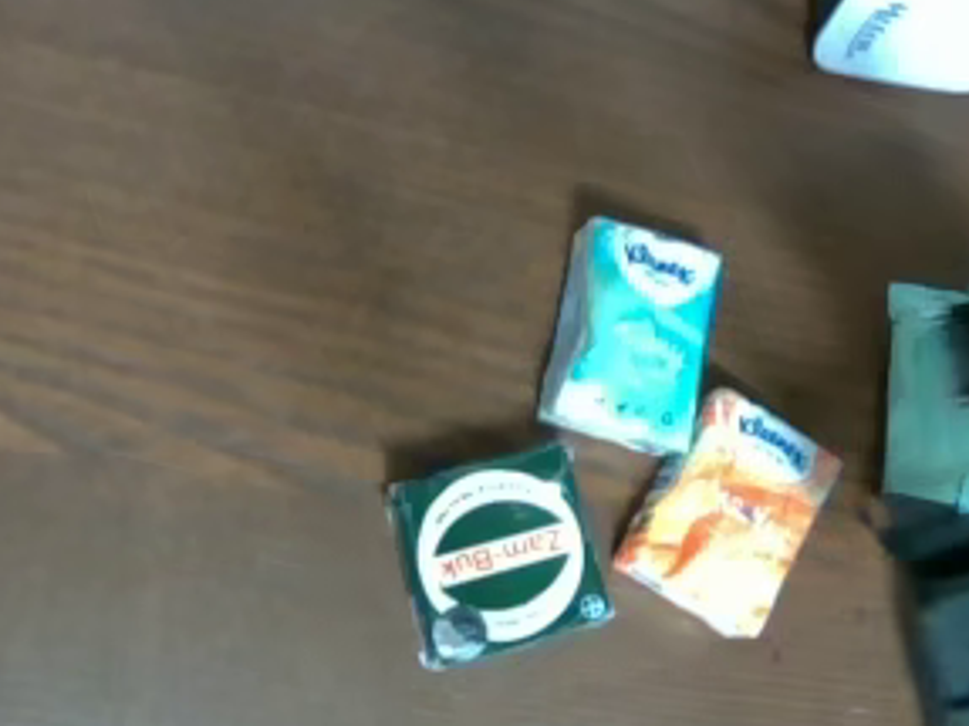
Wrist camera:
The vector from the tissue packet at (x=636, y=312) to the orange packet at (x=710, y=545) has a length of 8.4 cm.
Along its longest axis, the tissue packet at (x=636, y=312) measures 7.6 cm.
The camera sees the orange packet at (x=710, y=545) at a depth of 37.3 cm.
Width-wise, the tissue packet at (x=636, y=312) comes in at 5.2 cm.
